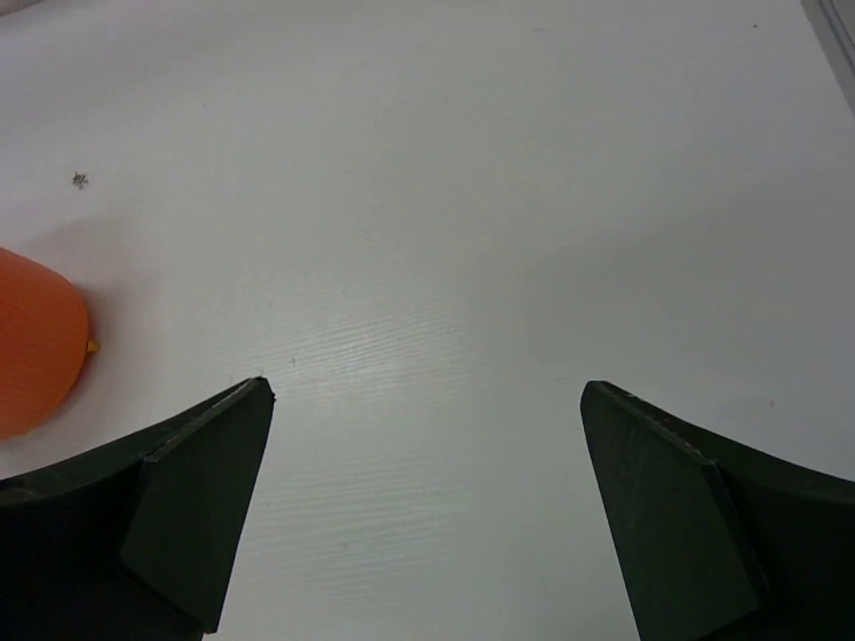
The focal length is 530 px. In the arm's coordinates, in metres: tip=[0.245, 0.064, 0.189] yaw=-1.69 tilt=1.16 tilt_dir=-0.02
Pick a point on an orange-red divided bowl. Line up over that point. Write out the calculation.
Orange-red divided bowl: at (43, 307)
Where the gripper would land: (500, 438)
Gap right in the picture ≈ -0.313 m
Gap up in the picture ≈ 0.093 m
Picture right, in the arm's axes = (cos(yaw), sin(yaw)) = (cos(-1.69), sin(-1.69)) = (-0.119, -0.993)
Picture up, in the arm's axes = (-sin(yaw), cos(yaw)) = (0.993, -0.119)
Move = gap right · picture right + gap up · picture up = -0.313 · (-0.119, -0.993) + 0.093 · (0.993, -0.119) = (0.130, 0.300) m
New position = tip + move = (0.245, 0.064) + (0.130, 0.300) = (0.375, 0.364) m
Distance to move = √(0.130² + 0.300²) = 0.327 m
Lined up to begin with (within 0.02 m)? 0.327 ≥ 0.02, so no
